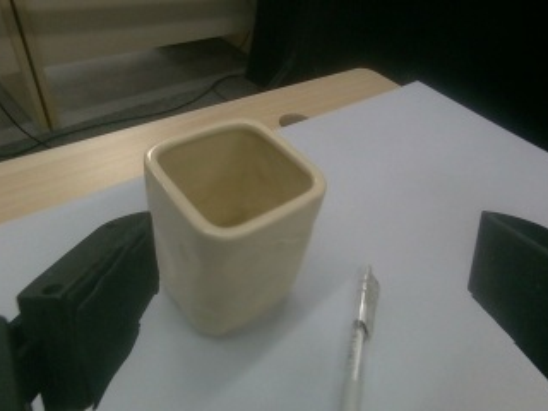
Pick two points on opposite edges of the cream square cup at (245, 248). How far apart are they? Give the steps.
True span ~ 12.6 cm
Opposite edges: (225, 124), (256, 316)
Apparent span = sqrt((256 - 225)**2 + (316 - 124)**2) = 194 px
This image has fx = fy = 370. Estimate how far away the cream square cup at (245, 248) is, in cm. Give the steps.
Depth = focal length * true span / apparent span = 370 * 12.6 / 194 = 24.0 cm
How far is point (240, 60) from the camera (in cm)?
196.2
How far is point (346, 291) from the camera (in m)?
0.284
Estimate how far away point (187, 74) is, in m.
1.783
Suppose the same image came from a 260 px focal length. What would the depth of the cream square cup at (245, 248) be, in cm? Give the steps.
Depth = focal length * true span / apparent span = 260 * 12.6 / 194 = 16.9 cm
